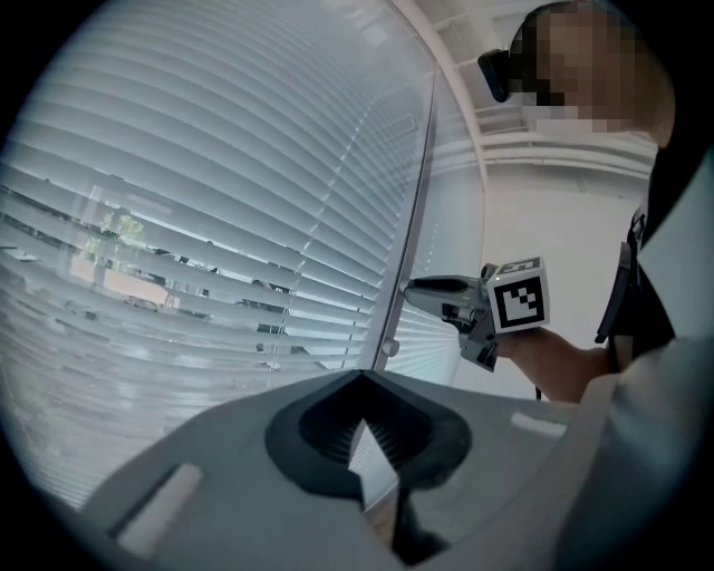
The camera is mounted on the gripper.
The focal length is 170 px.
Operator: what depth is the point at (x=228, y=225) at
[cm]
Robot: 13.0 cm
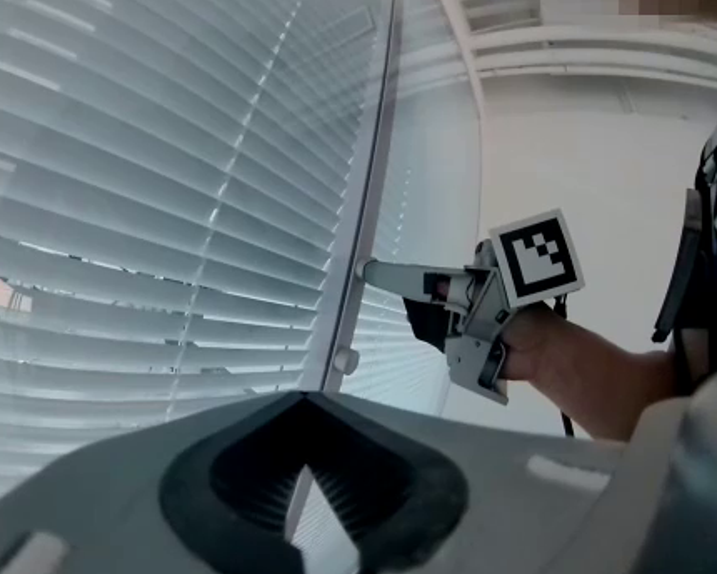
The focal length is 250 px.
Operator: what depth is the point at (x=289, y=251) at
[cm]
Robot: 24.1 cm
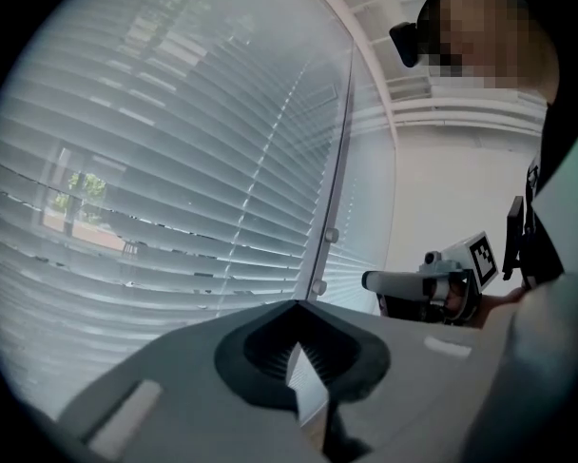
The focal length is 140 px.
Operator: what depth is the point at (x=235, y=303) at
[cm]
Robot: 19.3 cm
